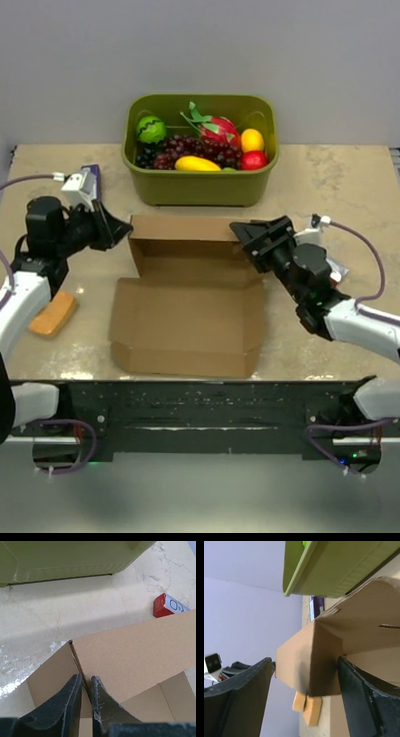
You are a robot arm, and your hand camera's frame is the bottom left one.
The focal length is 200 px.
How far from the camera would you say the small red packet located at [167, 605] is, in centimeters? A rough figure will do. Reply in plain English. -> The camera sees the small red packet located at [167, 605] at a depth of 47 cm.
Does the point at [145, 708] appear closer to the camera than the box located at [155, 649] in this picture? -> no
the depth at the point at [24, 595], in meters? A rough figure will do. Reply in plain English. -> From the lens, the point at [24, 595] is about 0.34 m away.
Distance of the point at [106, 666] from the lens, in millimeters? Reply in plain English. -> From where the picture was taken, the point at [106, 666] is about 161 mm away.
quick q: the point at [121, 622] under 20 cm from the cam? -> no
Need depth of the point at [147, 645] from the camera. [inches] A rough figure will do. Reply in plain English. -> Relative to the camera, the point at [147, 645] sits at a depth of 7 in.
